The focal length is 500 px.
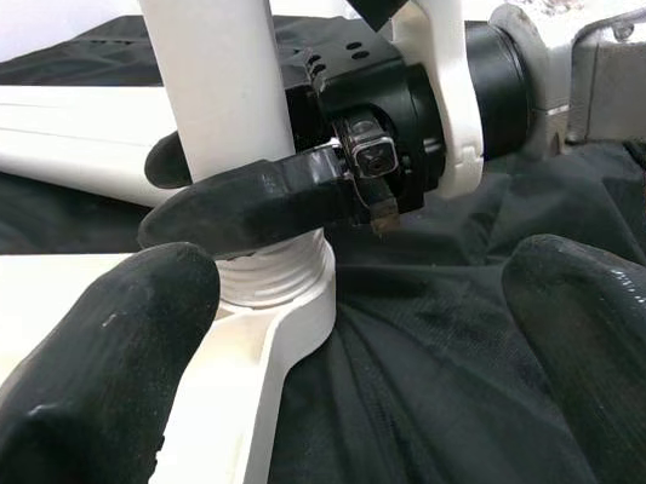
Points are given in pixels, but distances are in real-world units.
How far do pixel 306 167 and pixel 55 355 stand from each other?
0.352ft

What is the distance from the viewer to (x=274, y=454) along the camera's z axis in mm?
177

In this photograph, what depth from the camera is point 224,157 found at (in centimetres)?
17.1

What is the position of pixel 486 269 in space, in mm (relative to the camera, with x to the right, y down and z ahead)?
(80, 13, 243)

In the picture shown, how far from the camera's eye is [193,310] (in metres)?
0.088

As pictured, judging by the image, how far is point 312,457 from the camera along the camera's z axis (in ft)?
0.576

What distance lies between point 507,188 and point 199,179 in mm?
198

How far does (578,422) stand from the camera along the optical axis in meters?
0.079

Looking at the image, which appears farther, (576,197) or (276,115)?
(576,197)

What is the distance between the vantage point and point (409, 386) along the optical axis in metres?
0.195

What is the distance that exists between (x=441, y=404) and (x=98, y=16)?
2.512 feet

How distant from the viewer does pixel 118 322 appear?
0.067 m

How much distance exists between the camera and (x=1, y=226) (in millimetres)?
323

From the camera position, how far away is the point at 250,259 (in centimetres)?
19.6

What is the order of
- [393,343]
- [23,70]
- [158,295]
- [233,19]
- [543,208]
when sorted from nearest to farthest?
[158,295]
[233,19]
[393,343]
[543,208]
[23,70]

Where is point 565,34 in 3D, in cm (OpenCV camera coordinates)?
(7.6, -6.5, 15.4)

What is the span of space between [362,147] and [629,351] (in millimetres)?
98

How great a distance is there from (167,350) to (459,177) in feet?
0.401

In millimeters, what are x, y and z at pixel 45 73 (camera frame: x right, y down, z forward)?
(-325, -199, 570)

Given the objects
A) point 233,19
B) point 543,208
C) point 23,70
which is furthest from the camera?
point 23,70

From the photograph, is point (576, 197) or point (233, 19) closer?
point (233, 19)

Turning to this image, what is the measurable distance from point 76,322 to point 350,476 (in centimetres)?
13.1

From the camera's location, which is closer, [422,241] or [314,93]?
[314,93]
